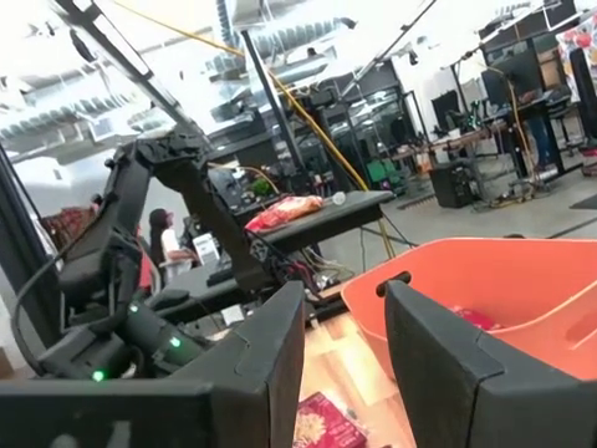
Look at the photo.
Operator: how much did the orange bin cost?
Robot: can't tell from a photo
Operator: Camera-to-basket located at <514, 285> range, in centimetres? Answer in JSON.
Robot: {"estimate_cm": 46.5}
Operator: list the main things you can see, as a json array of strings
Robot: ["black gripper fingers", "black robot arm", "orange bin", "red patterned packet", "dark table", "person", "desks", "yellow cable", "ceiling ducts"]
Operator: If I drew a straight line from point <402, 294> to point <468, 293>, how long would it be, in centimetres? Answer in JSON.
Robot: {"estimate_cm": 49.9}
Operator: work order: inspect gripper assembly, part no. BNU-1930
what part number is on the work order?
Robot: the part number is BNU-1930.
Operator: Find the distance between point <483, 242> and point <61, 351>. Measure in centimetres. Answer in JSON.
Robot: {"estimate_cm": 47.7}
Operator: Between point <547, 330> and the basket located at <514, 285>, how far is it, in centimetres? Answer in JSON.
Robot: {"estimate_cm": 19.3}
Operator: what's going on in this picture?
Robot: it's a tilted view past a black gripper in a busy workshop or lab, with a robot arm on the left, an orange bin on the right and desks full of equipment behind.
